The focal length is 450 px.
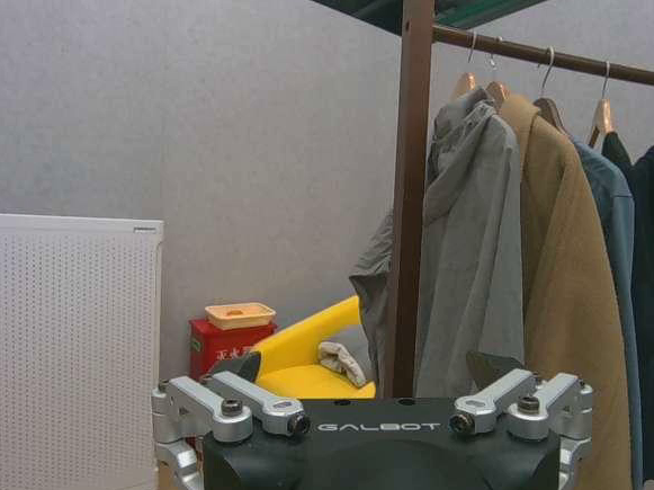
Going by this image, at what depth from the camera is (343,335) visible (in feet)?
6.657

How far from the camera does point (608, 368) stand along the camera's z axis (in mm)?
486

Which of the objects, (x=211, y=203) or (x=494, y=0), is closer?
(x=211, y=203)

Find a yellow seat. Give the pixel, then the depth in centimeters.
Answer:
[307, 355], 205.9 centimeters

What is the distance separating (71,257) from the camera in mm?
1444

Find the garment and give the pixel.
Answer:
(616, 275)

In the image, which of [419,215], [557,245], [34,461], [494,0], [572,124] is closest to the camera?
[557,245]

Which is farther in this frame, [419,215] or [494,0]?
[494,0]

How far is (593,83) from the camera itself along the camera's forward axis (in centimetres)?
189.3

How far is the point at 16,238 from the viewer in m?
1.357

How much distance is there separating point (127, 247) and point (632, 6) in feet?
7.202

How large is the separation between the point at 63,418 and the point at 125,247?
1.968ft

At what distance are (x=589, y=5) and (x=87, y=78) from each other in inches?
84.74

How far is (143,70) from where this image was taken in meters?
1.888

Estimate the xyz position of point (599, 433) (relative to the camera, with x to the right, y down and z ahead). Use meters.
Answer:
(0.305, 0.211, 0.477)

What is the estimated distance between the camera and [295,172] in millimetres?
2331

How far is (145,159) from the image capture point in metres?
1.923

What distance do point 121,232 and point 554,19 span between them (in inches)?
83.55

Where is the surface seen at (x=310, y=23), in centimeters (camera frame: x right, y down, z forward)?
(-8.6, -114.1, 230.5)
